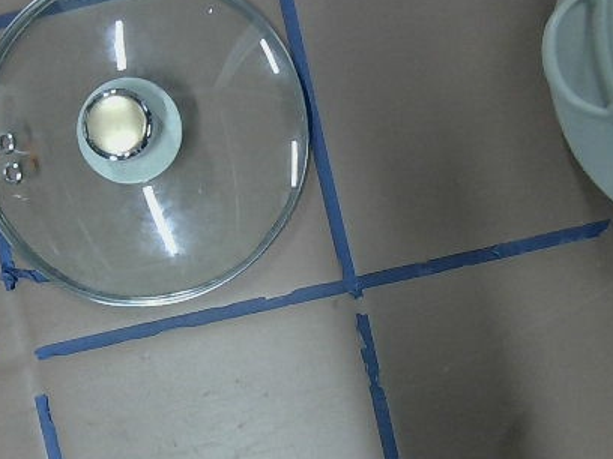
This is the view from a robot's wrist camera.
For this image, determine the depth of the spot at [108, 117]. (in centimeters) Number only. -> 43.7
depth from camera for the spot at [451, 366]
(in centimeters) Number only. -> 48.8
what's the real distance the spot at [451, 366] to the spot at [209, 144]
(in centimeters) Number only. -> 23.3
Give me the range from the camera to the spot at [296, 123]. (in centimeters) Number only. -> 49.3
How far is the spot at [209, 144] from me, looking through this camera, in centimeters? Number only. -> 49.5
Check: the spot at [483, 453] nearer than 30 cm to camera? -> no
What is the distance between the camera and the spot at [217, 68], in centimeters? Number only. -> 49.5
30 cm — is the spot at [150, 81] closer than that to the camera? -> no
